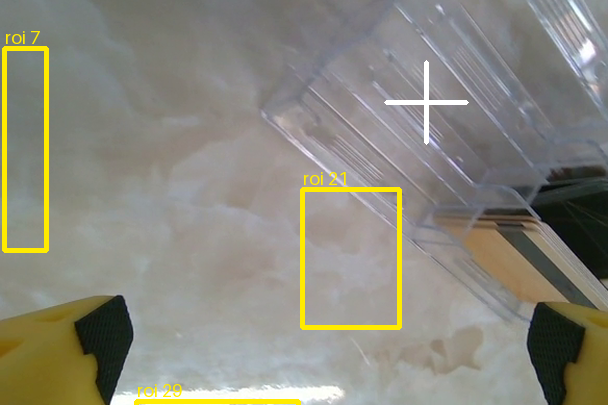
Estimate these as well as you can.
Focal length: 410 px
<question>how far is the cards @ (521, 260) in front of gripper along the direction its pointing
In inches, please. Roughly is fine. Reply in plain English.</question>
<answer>The remaining forward travel before the fingers are even with the cards @ (521, 260) is 4 inches.</answer>
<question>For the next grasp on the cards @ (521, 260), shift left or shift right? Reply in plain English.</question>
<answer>Relative to the end effector, the cards @ (521, 260) falls on the right.</answer>
